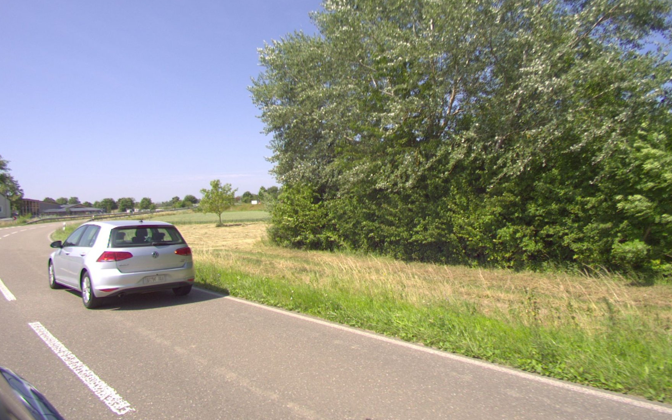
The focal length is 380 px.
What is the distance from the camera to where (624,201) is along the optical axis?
1021 centimetres

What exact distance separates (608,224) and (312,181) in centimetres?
1141

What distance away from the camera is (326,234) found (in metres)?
19.1

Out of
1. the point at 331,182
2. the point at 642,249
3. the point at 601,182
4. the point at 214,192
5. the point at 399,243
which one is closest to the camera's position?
the point at 642,249

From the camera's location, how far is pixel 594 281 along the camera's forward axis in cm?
1088

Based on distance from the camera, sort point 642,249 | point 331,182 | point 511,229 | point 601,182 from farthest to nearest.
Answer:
1. point 331,182
2. point 511,229
3. point 601,182
4. point 642,249

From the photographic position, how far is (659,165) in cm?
953

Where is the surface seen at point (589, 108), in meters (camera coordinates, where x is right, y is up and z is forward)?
(7.55, 2.93, 11.37)

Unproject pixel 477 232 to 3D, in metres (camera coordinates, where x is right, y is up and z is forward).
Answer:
(4.93, -0.75, 13.28)

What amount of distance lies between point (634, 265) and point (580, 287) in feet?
8.42

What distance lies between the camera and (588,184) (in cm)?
1162

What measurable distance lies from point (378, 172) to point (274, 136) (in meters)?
8.49

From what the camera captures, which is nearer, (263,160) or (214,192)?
(263,160)

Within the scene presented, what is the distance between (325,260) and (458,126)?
7.91 meters

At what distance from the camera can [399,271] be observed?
14220 millimetres

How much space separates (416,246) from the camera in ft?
50.6

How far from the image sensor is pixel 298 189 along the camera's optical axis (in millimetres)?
20835

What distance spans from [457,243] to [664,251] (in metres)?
5.60

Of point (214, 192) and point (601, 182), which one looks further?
point (214, 192)

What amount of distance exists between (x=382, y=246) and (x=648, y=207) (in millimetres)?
9819

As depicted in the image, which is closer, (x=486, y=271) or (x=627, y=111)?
(x=627, y=111)

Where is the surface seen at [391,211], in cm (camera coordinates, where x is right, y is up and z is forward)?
(230, -7, 1585)

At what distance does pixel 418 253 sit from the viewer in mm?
15106
